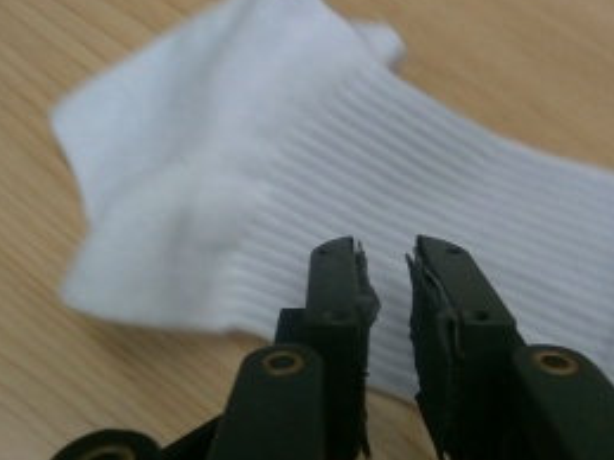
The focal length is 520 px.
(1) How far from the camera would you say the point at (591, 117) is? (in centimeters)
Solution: 13.8 cm
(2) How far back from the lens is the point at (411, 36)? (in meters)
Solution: 0.157 m
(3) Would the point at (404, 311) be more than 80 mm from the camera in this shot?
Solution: yes
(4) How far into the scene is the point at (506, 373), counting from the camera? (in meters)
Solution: 0.070 m
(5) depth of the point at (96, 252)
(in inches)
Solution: 5.6 in
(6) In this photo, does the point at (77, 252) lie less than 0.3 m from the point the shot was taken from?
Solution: yes
